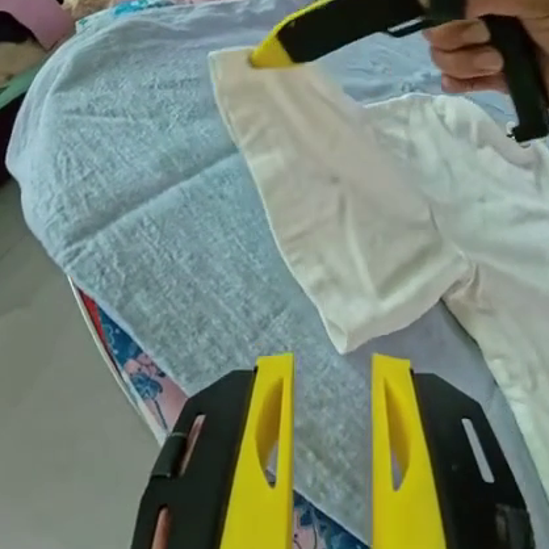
In this image, the depth of the spot at pixel (103,298) is roughly twenty-six centimetres.
Measured from the camera, the farther of the spot at pixel (135,402) and the spot at pixel (255,343) is the spot at pixel (255,343).
The direct distance between the spot at pixel (255,343) and the spot at pixel (280,330) works out to two centimetres.
From where the picture was taken, the spot at pixel (280,330) is about twenty-eight centimetres away.
